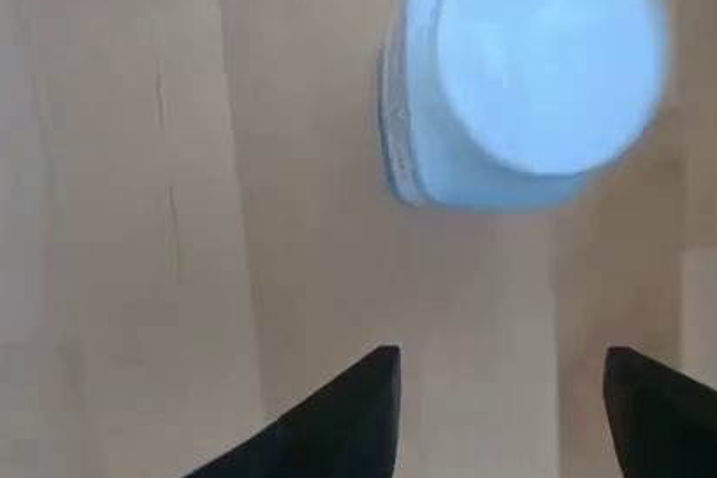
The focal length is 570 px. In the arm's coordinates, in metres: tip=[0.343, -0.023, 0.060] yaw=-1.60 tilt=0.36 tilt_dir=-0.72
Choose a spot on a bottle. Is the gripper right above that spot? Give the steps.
Bottle: at (522, 64)
Spot straight below the gripper: (426, 310)
Gap right in the picture ≈ -0.003 m
Gap up in the picture ≈ 0.053 m
Picture right, in the arm's axes = (cos(yaw), sin(yaw)) = (cos(-1.60), sin(-1.60)) = (-0.029, -1.000)
Picture up, in the arm's axes = (-sin(yaw), cos(yaw)) = (1.000, -0.029)
Move = gap right × picture right + gap up × picture up = -0.003 × (-0.029, -1.000) + 0.053 × (1.000, -0.029) = (0.053, 0.001) m
New position = tip + move = (0.343, -0.023) + (0.053, 0.001) = (0.396, -0.022) m
Distance to move = √(0.053² + 0.001²) = 0.053 m
Lined up (within 0.02 m)? 0.053 ≥ 0.02, so no
